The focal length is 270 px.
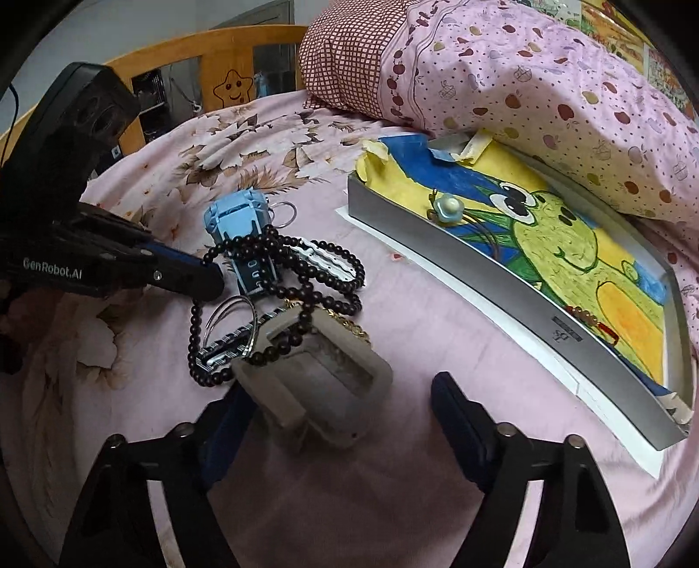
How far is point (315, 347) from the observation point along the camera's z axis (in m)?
0.111

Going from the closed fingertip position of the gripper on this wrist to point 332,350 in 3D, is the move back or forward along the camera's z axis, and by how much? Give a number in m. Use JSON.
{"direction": "back", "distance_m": 0.018}

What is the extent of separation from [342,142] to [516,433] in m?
0.324

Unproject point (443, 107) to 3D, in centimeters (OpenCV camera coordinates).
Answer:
(12.3, -24.7, 25.4)

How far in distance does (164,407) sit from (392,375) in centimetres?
11.5

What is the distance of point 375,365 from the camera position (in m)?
0.103

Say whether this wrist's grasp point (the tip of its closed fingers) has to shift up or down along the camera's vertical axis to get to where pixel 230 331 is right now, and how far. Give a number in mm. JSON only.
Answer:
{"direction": "up", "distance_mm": 22}

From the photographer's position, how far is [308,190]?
0.232m

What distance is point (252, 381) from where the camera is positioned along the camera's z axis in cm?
9.6

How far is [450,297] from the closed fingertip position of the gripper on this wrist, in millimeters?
80

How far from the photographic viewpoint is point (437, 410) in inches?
4.15

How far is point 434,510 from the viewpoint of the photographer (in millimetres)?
86

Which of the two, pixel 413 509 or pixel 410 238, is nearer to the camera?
pixel 413 509

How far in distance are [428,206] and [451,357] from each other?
0.143 metres

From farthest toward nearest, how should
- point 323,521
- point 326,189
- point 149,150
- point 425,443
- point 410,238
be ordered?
point 149,150 > point 326,189 > point 410,238 > point 425,443 > point 323,521

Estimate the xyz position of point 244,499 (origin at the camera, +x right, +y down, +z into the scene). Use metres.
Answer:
(-0.043, 0.084, 0.088)

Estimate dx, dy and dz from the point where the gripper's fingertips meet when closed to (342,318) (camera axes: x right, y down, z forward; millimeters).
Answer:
(-3, -29, 7)

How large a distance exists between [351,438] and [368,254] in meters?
0.119

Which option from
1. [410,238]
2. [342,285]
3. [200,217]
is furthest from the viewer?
[200,217]

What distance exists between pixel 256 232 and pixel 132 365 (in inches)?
4.31

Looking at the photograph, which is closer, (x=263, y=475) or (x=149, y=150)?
(x=263, y=475)

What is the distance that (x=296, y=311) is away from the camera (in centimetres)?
11.8

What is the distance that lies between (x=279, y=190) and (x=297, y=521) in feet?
0.825

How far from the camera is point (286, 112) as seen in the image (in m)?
0.397

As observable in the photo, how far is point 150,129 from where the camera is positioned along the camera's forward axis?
1.152 meters

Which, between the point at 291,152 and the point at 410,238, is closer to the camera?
the point at 410,238

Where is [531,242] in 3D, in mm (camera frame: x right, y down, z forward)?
(166, -55, 193)
